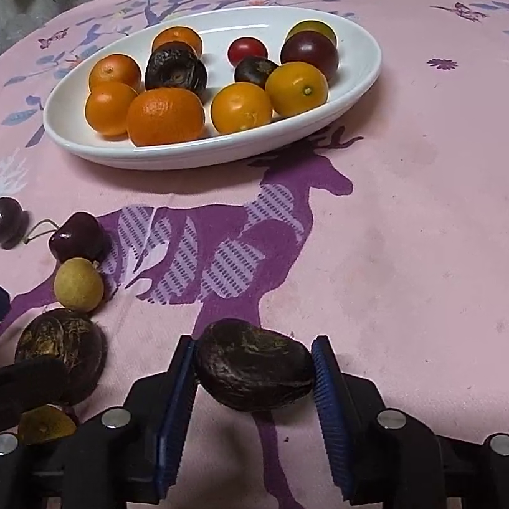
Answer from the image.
**Question:** Would you say the tablecloth at (470,212) or the dark wrinkled fruit at (254,372) is farther from the camera? Tell me briefly.
**Answer:** The tablecloth, it's more distant.

**Question:** Would you say the dark wrinkled fruit at (254,372) is wider than 2 centimeters? Yes or no?
**Answer:** Yes

